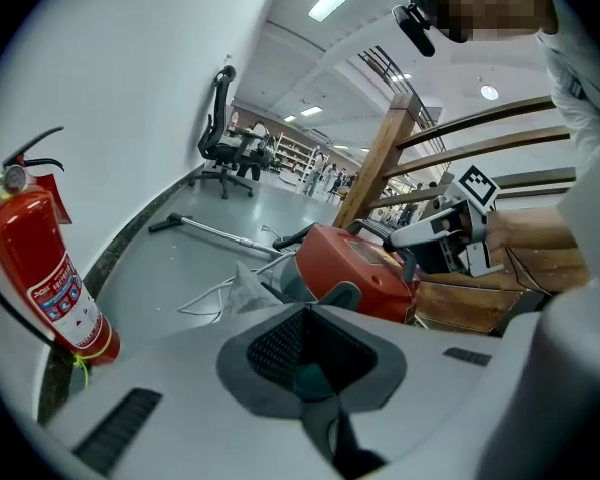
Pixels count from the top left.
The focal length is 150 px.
How far is it from the point at [196, 219] over to the point at [211, 199] (m)? Digits only.
0.394
The point at [198, 122] is it farther from camera than the point at [359, 220]? Answer yes or no.
Yes.
Length of the straight line joining the point at [429, 298] and the point at [198, 122] (m)? Digits only.
2.095
distance camera the point at [429, 298]
Use m. Digits only.
0.608
Would the point at [196, 219] be farther from the viewpoint than the point at [211, 199]? Answer yes or no.
No.
What's the straight distance from the point at [359, 220] over to the point at [289, 242] (m)? Digits only.
0.508
distance from camera to the point at [184, 252] (m)? Digits only.
0.597
